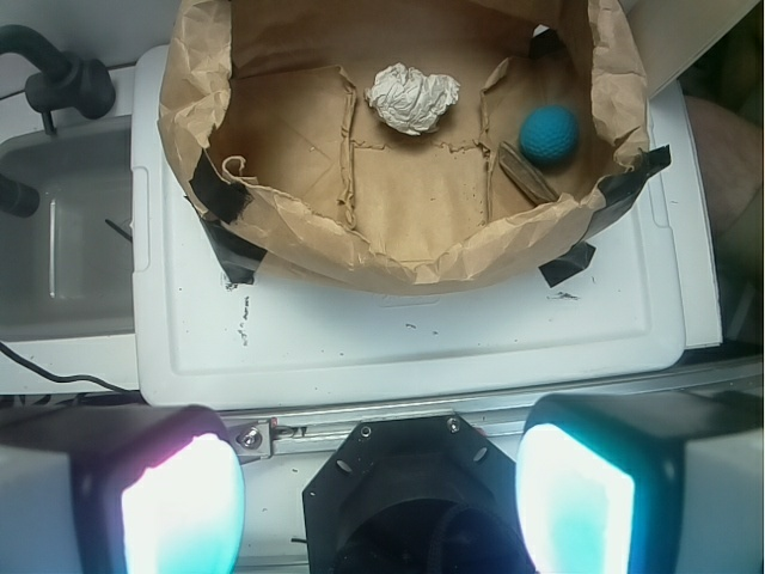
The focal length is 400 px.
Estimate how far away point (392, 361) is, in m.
0.297
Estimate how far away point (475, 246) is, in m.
0.176
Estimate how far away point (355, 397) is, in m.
0.295
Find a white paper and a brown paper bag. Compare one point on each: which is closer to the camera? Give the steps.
White paper: at (410, 101), depth ≈ 26.8 cm
Brown paper bag: at (280, 152), depth ≈ 30.5 cm
Compare the depths: 26.8 < 30.5
Answer: white paper
